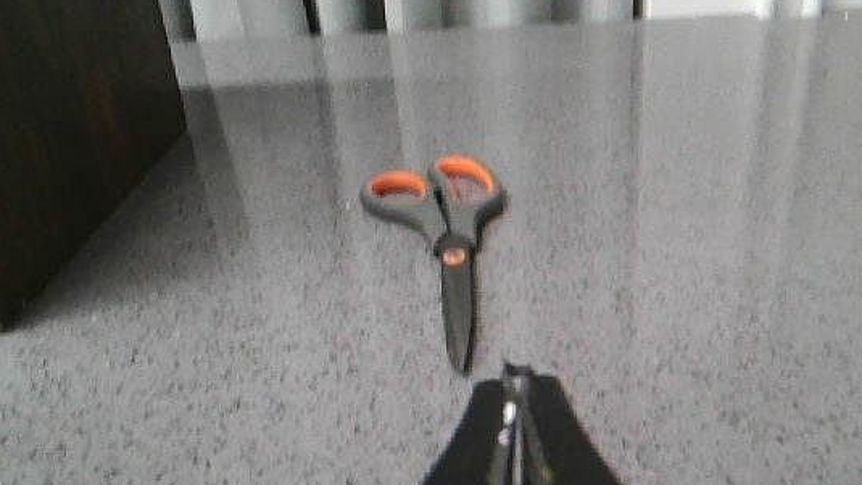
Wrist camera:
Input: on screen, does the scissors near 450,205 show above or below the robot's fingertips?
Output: above
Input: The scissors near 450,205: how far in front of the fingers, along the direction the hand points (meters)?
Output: 0.313 metres
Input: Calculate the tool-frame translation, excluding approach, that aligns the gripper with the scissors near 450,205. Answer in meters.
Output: left: 0.034 metres, down: 0.075 metres
